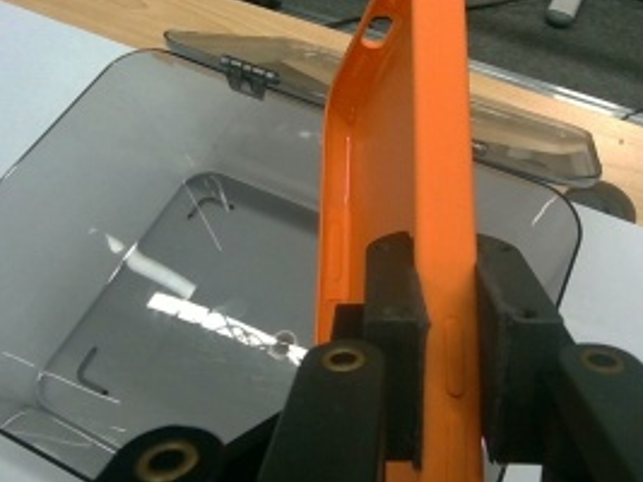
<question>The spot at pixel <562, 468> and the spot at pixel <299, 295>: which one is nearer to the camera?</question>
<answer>spot at pixel <562, 468></answer>
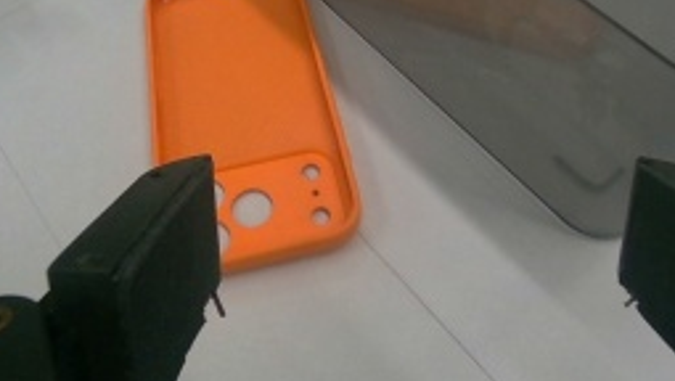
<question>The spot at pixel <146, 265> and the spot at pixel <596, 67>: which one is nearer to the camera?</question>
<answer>spot at pixel <146, 265></answer>
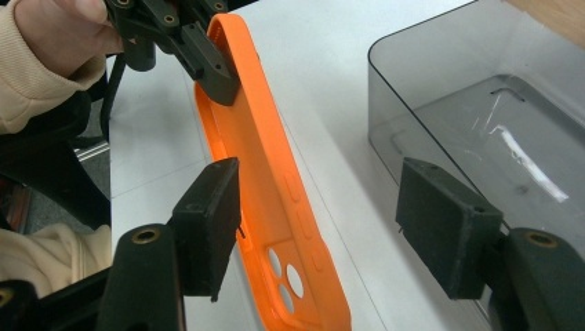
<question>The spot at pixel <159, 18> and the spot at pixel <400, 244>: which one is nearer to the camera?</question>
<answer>spot at pixel <159, 18></answer>
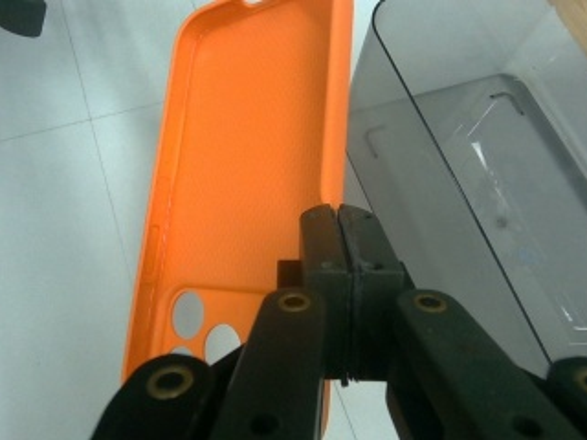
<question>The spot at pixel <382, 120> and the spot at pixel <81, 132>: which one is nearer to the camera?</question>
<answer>spot at pixel <382, 120></answer>
